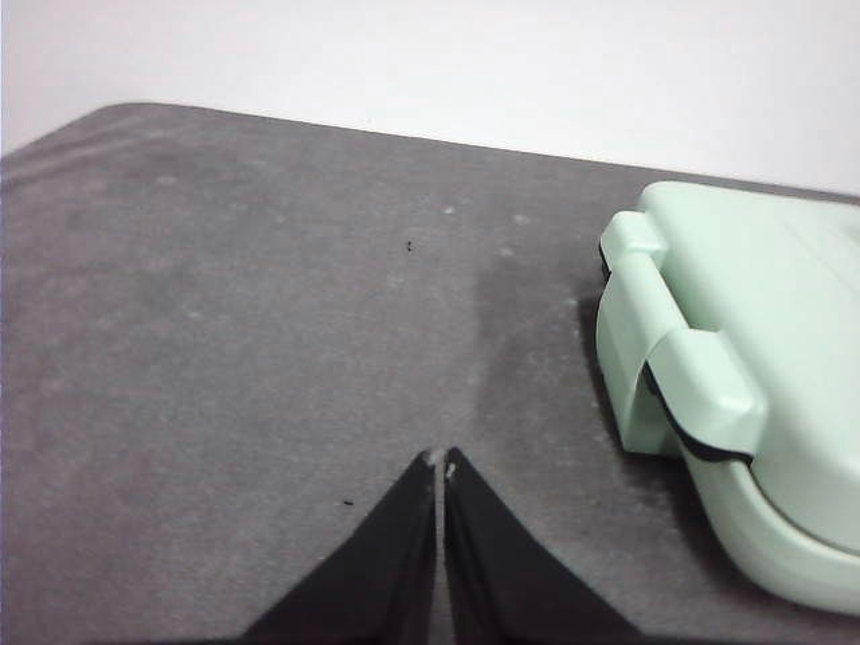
**From the fingertips, how far forward (along the gripper axis) is the flat green lidded griddle at (753, 364)? [centimeters]**
10.3

**Hey, is the hand aimed at the flat green lidded griddle at (753, 364) to within about 4.8 cm?**
nope

